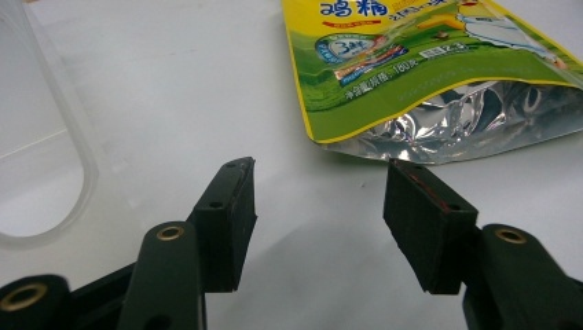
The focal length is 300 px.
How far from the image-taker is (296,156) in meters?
0.14

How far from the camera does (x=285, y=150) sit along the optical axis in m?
0.15

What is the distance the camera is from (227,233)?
7.1cm

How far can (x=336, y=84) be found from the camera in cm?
13.9

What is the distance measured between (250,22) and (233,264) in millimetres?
204

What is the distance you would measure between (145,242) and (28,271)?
93mm

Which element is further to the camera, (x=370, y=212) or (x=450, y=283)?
(x=370, y=212)

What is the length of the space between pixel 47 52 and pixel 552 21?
358 mm

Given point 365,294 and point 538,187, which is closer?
point 365,294

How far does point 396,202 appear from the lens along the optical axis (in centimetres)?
9.0

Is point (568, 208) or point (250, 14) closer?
point (568, 208)

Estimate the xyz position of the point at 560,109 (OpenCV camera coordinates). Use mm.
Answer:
(117, -24, 129)

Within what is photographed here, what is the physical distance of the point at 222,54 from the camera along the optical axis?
0.20m

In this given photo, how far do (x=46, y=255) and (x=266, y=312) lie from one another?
0.09 metres

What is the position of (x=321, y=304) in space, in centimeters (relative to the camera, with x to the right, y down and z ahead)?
(1.0, 4.8, 10.3)

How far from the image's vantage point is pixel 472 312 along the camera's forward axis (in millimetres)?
64

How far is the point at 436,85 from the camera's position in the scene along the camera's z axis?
0.11 m

